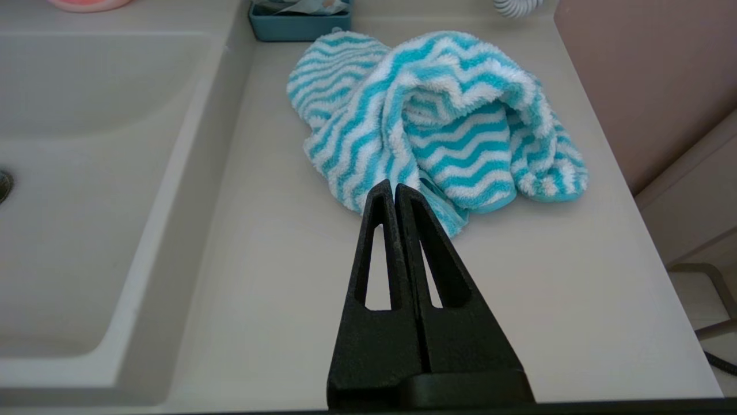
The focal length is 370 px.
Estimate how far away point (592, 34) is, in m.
0.449
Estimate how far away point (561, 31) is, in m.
0.444
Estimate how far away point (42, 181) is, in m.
0.413
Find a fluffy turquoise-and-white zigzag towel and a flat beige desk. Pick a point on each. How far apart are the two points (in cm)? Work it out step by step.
Fluffy turquoise-and-white zigzag towel: pixel (426, 121), depth ≈ 28.2 cm
Flat beige desk: pixel (277, 276), depth ≈ 28.9 cm
Gap in the image plane ≈ 16.5 cm
Depth gap = 28.9 - 28.2 = 0.7 cm
Total distance = √(gap in the image plane² + depth gap²) = √(16.5² + 0.7²) = 16.5 cm
